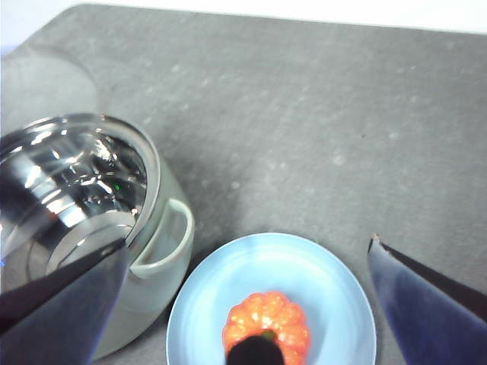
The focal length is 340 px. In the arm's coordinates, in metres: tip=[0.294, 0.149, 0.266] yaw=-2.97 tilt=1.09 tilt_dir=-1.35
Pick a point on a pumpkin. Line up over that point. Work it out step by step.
Pumpkin: pixel (266, 327)
Going straight down, the gripper lands: below the image
Error right in the image ≈ -0.002 m
Error up in the image ≈ 0.033 m
Image right, in the arm's axes = (cos(yaw), sin(yaw)) = (cos(-2.97), sin(-2.97)) = (-0.985, -0.171)
Image up, in the arm's axes = (-sin(yaw), cos(yaw)) = (0.171, -0.985)
Move = error right × image right + error up × image up = -0.002 × (-0.985, -0.171) + 0.033 × (0.171, -0.985) = (0.008, -0.032) m
New position = tip + move = (0.294, 0.149) + (0.008, -0.032) = (0.302, 0.117) m
Distance to move = √(0.008² + (-0.032)²) = 0.033 m
Lined up already (within 0.02 m)? 0.033 ≥ 0.02, so no
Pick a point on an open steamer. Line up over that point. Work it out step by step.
Open steamer: pixel (68, 190)
Going straight down, the gripper lands: below the image
Error right in the image ≈ -0.243 m
Error up in the image ≈ 0.203 m
Image right, in the arm's axes = (cos(yaw), sin(yaw)) = (cos(-2.97), sin(-2.97)) = (-0.985, -0.171)
Image up, in the arm's axes = (-sin(yaw), cos(yaw)) = (0.171, -0.985)
Move = error right × image right + error up × image up = -0.243 × (-0.985, -0.171) + 0.203 × (0.171, -0.985) = (0.274, -0.158) m
New position = tip + move = (0.294, 0.149) + (0.274, -0.158) = (0.568, -0.009) m
Distance to move = √(0.274² + (-0.158)²) = 0.316 m
Lined up already (within 0.02 m)? 0.316 ≥ 0.02, so no
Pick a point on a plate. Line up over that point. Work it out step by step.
Plate: pixel (335, 288)
Going straight down, the gripper lands: below the image
Error right in the image ≈ 0.069 m
Error up in the image ≈ 0.084 m
Image right, in the arm's axes = (cos(yaw), sin(yaw)) = (cos(-2.97), sin(-2.97)) = (-0.985, -0.171)
Image up, in the arm's axes = (-sin(yaw), cos(yaw)) = (0.171, -0.985)
Move = error right × image right + error up × image up = 0.069 × (-0.985, -0.171) + 0.084 × (0.171, -0.985) = (-0.054, -0.095) m
New position = tip + move = (0.294, 0.149) + (-0.054, -0.095) = (0.240, 0.054) m
Distance to move = √((-0.054)² + (-0.095)²) = 0.109 m
Lined up already (within 0.02 m)? 0.109 ≥ 0.02, so no
